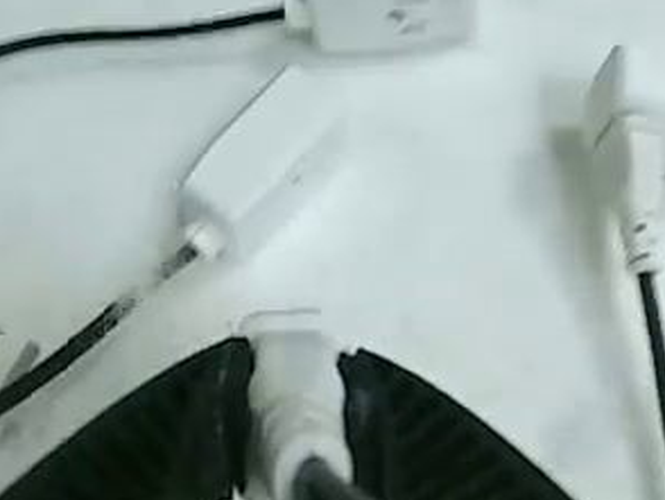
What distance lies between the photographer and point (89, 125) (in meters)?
0.306

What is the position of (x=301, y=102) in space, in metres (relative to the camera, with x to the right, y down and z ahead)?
(-0.008, -0.041, 0.281)

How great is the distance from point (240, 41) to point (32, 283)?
9.9 centimetres

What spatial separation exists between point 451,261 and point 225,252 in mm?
60

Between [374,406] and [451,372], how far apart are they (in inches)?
5.43

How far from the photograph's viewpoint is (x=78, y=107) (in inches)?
12.22

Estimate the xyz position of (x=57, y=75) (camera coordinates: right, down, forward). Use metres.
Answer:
(-0.086, -0.055, 0.318)

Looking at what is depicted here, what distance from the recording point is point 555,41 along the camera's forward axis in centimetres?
30.4

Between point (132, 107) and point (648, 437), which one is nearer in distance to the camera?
point (648, 437)

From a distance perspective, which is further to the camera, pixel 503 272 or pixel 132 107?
pixel 132 107

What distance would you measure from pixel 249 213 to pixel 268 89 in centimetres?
4.3

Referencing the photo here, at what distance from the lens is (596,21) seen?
1.007 feet

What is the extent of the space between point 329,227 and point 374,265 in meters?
0.018

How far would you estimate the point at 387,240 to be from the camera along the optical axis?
27.4 cm

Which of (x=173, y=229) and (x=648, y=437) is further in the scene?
(x=173, y=229)

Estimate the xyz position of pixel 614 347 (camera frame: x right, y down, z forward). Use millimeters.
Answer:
(69, 24, 253)

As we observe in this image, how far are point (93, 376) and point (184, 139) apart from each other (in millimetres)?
77

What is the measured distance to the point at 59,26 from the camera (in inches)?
12.96

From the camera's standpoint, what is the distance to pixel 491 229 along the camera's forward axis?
10.76 inches

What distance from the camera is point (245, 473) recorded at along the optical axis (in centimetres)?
12.1

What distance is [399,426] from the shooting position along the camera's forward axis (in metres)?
0.115
